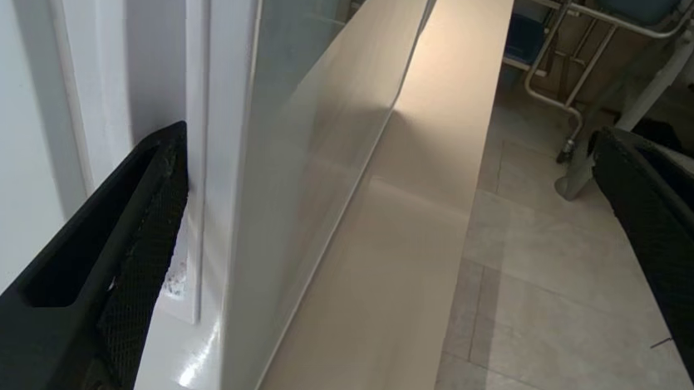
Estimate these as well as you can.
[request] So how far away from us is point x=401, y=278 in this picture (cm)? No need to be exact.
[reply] Seen from the camera, point x=401, y=278 lies at a depth of 42cm.
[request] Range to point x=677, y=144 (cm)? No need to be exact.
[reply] Point x=677, y=144 sits 196cm from the camera.
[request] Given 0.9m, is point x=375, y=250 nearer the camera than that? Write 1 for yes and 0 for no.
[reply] 1
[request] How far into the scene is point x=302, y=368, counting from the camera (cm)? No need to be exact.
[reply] From the viewpoint of this photo, point x=302, y=368 is 35cm away.
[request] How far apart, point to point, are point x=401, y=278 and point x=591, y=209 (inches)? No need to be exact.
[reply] As the crow flies, point x=401, y=278 to point x=591, y=209 is 68in.
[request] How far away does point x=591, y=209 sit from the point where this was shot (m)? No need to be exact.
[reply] From where the picture was taken, point x=591, y=209 is about 1.94m away.
